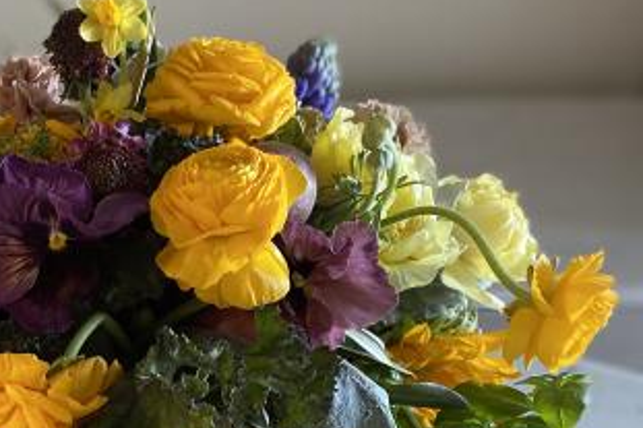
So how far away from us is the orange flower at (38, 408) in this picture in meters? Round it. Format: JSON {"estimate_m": 0.77}
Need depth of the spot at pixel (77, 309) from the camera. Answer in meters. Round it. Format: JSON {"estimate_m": 0.82}
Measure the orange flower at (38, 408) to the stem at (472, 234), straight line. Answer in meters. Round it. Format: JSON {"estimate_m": 0.22}
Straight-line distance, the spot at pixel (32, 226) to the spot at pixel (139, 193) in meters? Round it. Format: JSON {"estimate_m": 0.05}
